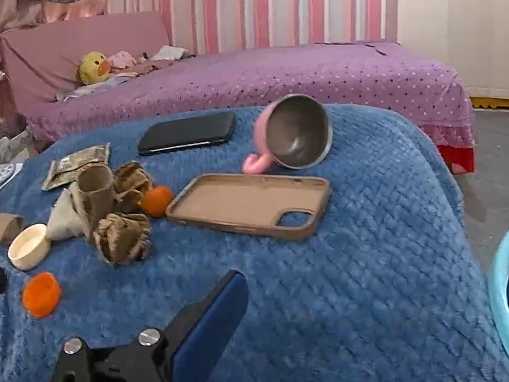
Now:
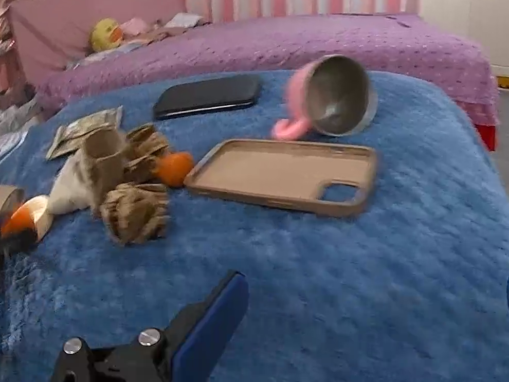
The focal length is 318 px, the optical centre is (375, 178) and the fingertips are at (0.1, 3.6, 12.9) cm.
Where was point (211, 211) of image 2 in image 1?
[187, 237]
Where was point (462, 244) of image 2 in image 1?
[398, 261]
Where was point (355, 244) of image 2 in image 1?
[305, 262]
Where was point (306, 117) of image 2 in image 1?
[268, 153]
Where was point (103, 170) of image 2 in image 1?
[94, 202]
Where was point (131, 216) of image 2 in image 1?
[119, 241]
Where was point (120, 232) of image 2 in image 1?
[110, 254]
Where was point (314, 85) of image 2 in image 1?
[278, 123]
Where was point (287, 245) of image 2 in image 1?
[248, 264]
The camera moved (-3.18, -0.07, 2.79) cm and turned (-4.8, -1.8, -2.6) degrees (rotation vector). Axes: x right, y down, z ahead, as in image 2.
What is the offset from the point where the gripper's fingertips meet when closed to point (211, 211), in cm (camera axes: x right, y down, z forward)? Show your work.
In image 1: (187, 237)
Lens distortion: too large to triangulate
Depth by eye ≈ 20.3 cm
Right of the camera ≈ -11.7 cm
Down from the camera ≈ 2.3 cm
Offset = (right, down, depth) − fingertips = (-11.7, 2.3, 20.3) − (0.1, 3.6, 12.9) = (-11.8, -1.3, 7.4) cm
Would the fingertips close on that exact spot? no
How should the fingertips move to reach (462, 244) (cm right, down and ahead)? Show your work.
In image 1: (398, 261)
Lens distortion: small
With the camera's turn undone = (398, 261) rotated by (4.8, 1.8, 2.6) degrees = (404, 234)
Shift in x = 404 − 462 = -58 px
Pixels from centre = 404 − 375 = 29 px
Depth = (focal length × move right − pixels from centre × move ahead) ÷ shift = (318 × (-3.18) − 29 × 2.79) ÷ (-58) = (-1011.24 − 80.91) ÷ (-58) = -1092.15 ÷ (-58) = 18.8 cm
Right of the camera ≈ 5.3 cm
Down from the camera ≈ 4.1 cm
Offset = (right, down, depth) − fingertips = (5.3, 4.1, 18.8) − (0.1, 3.6, 12.9) = (5.2, 0.5, 5.9) cm
Would the fingertips close on that exact spot? no
